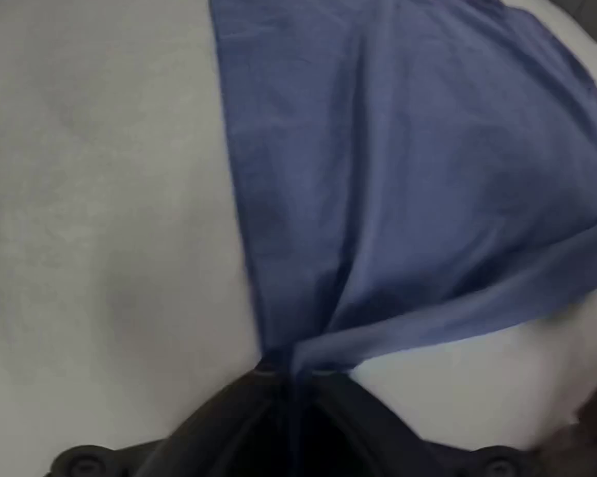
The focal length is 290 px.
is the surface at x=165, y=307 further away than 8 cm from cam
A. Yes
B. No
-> A
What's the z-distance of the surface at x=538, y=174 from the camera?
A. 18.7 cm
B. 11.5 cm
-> A
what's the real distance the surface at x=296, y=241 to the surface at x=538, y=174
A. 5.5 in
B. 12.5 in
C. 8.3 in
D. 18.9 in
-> C
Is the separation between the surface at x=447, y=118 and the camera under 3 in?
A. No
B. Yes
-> A
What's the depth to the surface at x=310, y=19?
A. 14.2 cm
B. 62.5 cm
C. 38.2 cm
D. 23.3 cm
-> D
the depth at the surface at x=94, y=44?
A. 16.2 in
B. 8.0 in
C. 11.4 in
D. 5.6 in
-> B
